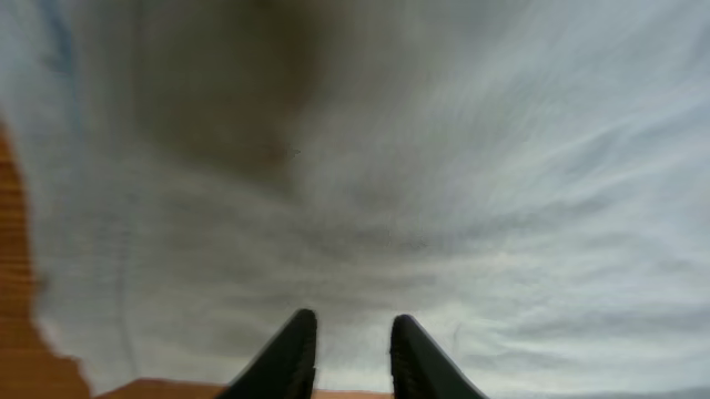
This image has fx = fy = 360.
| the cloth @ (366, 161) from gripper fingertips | 2.0 in |
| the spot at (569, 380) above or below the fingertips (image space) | below |
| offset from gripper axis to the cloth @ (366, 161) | right by 0.2 in, up by 1.3 in |
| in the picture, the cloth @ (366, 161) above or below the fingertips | above |
